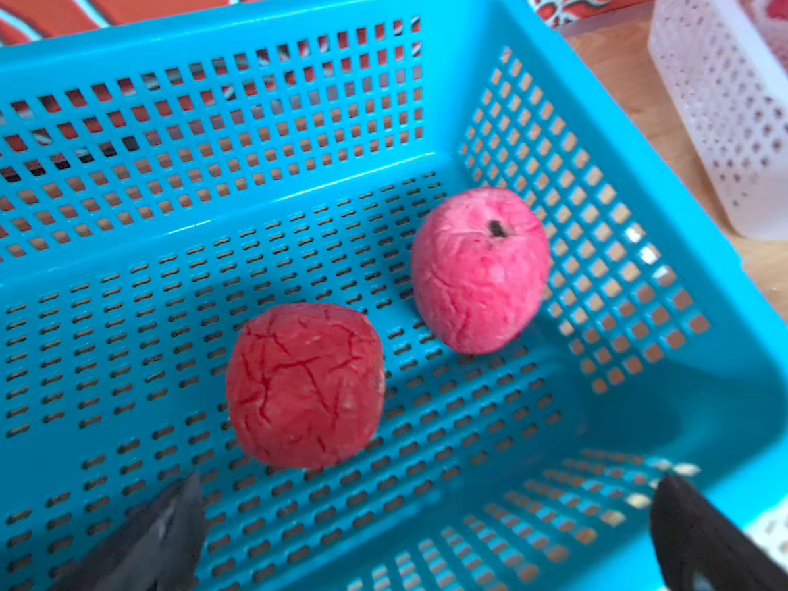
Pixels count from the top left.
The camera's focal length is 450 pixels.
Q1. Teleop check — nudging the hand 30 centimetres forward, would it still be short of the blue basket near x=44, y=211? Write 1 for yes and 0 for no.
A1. 0

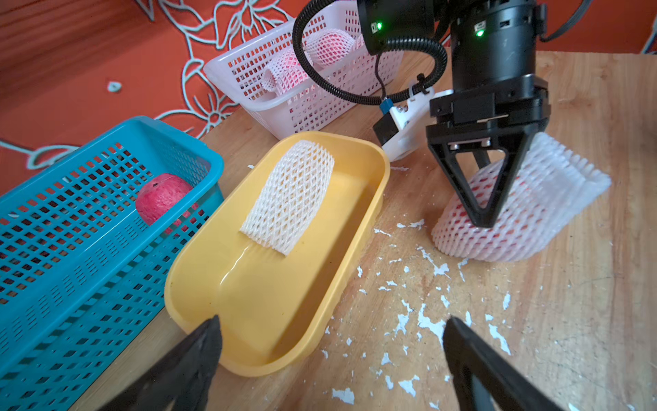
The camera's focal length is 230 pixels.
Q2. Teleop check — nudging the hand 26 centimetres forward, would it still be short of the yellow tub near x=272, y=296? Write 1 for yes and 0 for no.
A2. 0

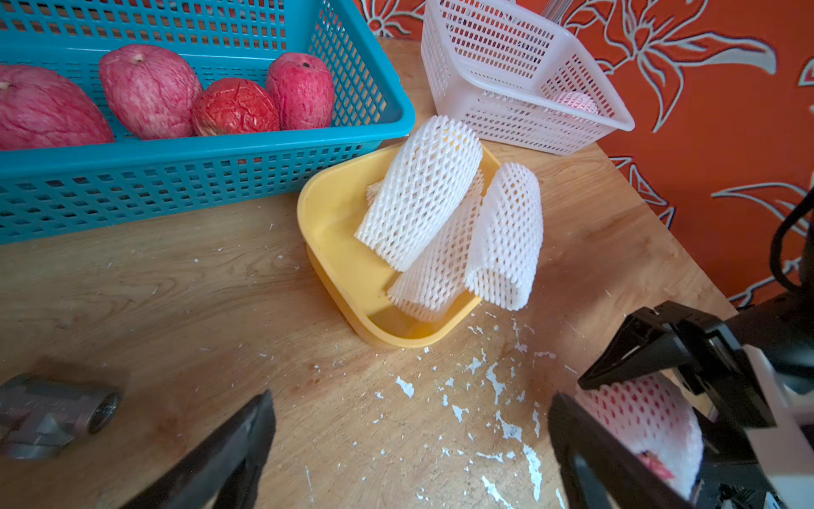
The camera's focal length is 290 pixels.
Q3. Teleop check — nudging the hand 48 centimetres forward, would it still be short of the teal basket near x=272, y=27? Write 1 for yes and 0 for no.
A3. 0

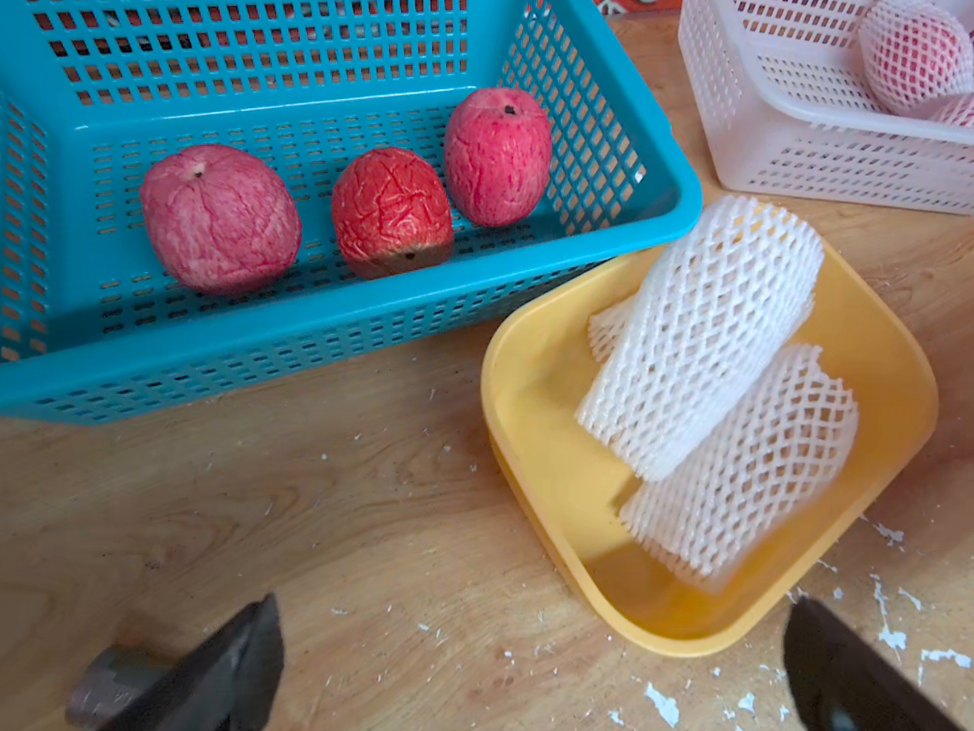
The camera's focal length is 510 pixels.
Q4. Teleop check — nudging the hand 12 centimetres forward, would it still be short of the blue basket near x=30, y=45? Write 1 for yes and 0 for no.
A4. 1

